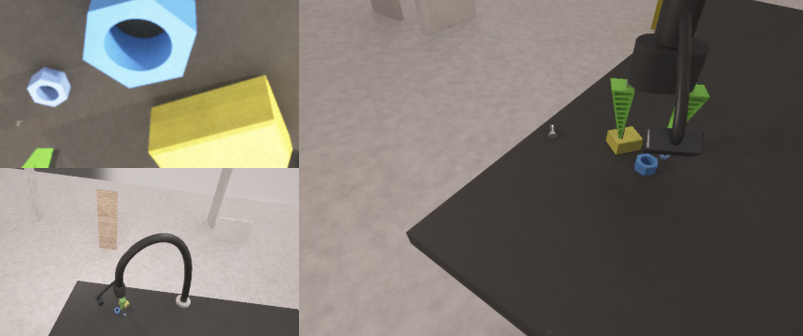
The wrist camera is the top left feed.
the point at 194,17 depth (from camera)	12.9 cm.
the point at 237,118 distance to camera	14.8 cm.
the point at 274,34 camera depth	14.4 cm.
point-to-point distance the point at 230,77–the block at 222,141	2.6 cm.
